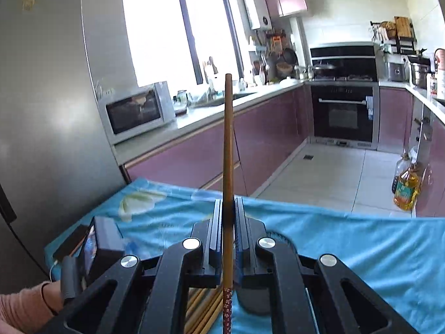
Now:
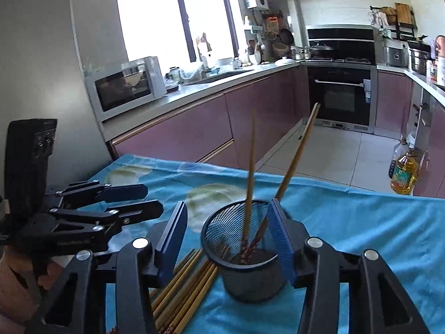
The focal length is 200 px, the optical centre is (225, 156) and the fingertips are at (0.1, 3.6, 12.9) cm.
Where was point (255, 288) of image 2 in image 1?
[260, 302]
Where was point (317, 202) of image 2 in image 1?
[319, 227]
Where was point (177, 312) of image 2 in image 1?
[198, 324]
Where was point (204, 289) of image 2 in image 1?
[220, 304]
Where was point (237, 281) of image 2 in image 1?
[246, 296]
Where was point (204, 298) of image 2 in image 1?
[220, 312]
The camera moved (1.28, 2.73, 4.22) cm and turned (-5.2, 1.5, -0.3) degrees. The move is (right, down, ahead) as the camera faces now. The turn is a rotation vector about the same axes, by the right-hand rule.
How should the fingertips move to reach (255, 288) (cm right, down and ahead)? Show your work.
Same point in image 1: (260, 302)
Lens distortion: too large to triangulate
Depth by eye ≈ 17.6 cm
Right of the camera ≈ 3.1 cm
Down from the camera ≈ 13.9 cm
Offset = (right, down, depth) - fingertips = (3.1, 13.9, 17.6) - (0.1, 3.6, 12.9) = (3.0, 10.3, 4.7) cm
If I closed now, would that point be between the fingertips? no
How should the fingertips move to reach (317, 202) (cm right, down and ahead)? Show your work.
Same point in image 1: (319, 227)
Lens distortion: too large to triangulate
Depth by eye ≈ 30.9 cm
Right of the camera ≈ 15.6 cm
Down from the camera ≈ 7.8 cm
Offset = (right, down, depth) - fingertips = (15.6, 7.8, 30.9) - (0.1, 3.6, 12.9) = (15.5, 4.2, 18.0) cm
If I closed now, would that point be between the fingertips? no
